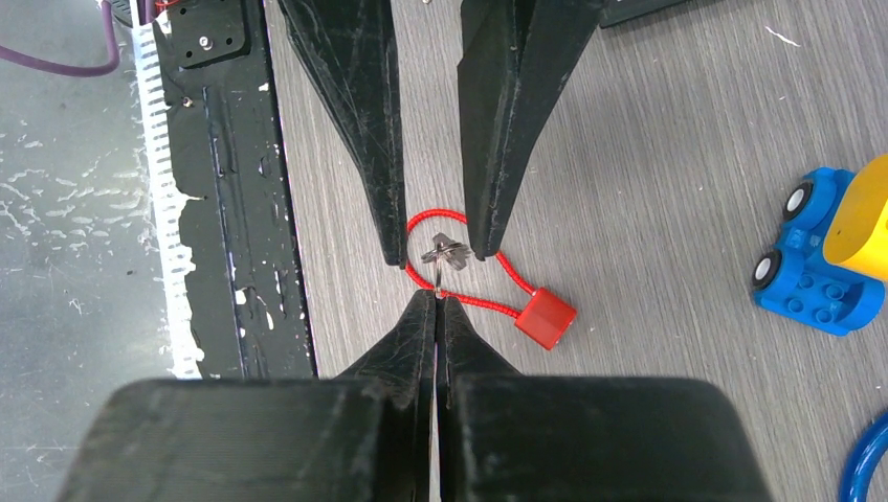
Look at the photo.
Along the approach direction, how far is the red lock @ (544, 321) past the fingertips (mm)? Around 78 mm
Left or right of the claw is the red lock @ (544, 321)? Right
